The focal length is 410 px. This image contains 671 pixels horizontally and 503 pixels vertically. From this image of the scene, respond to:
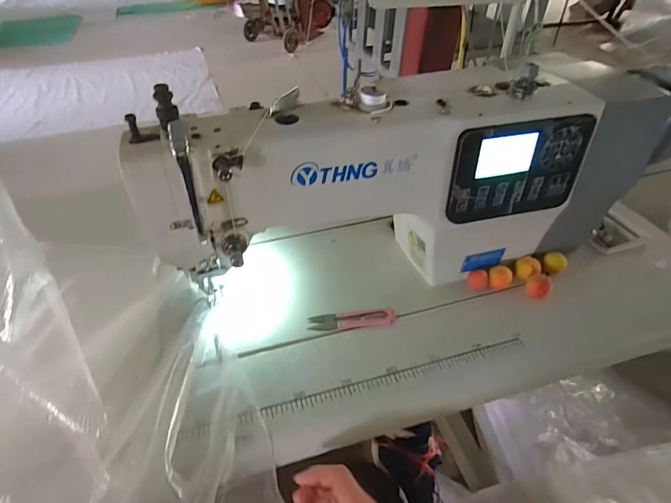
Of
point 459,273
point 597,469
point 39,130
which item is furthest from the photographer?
point 39,130

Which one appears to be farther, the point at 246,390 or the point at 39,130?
the point at 39,130

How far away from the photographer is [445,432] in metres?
1.04

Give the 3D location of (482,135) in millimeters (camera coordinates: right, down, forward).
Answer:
(134, -106, 392)

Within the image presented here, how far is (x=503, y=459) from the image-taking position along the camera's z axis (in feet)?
3.24

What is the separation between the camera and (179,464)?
372 millimetres

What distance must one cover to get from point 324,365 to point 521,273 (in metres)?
0.28

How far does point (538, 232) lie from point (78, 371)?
528 millimetres

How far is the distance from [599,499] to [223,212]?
2.272 ft

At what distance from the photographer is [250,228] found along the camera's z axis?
404 mm

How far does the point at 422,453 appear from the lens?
57.3 centimetres

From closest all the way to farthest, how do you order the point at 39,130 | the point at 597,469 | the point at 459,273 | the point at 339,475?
the point at 339,475 < the point at 459,273 < the point at 597,469 < the point at 39,130

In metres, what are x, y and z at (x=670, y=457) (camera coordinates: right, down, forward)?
(0.539, 0.334, 0.713)

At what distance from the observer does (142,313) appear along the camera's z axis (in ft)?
1.55

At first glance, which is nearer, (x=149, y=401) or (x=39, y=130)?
(x=149, y=401)

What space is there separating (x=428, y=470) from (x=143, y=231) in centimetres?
47.9

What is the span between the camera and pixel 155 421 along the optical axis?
0.37 m

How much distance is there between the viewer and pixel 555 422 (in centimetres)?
87.1

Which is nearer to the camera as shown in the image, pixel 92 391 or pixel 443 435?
pixel 92 391

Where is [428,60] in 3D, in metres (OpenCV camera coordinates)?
(0.221, -0.461, 1.019)

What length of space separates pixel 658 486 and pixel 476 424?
0.45m

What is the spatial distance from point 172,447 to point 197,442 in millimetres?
23

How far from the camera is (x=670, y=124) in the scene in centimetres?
47.4
